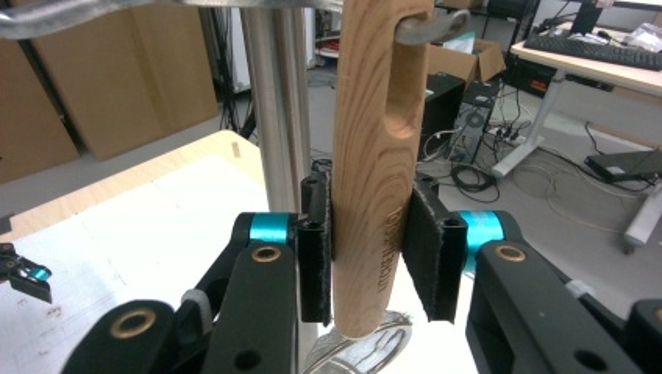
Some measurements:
Q1. From the camera, how far is the pole @ 274,100 (metres)?
A1. The pole @ 274,100 lies at roughly 0.111 meters from the camera.

Q2. Estimate the extra distance from the camera to the surface at 565,61 compared with the surface at 483,318. Use metres.
A2. Along the viewing axis, the surface at 565,61 lies beyond the surface at 483,318 by 1.145 meters.

Q3. Which one is more in the foreground, the surface at 433,309 or the surface at 85,178?
A3. Of the surface at 433,309 and the surface at 85,178, nearest the camera position is the surface at 433,309.

Q4. Depth comparison between the surface at 572,30 and the surface at 247,169: which is farther?
A4. Of the surface at 572,30 and the surface at 247,169, the camera is farther from the surface at 572,30.

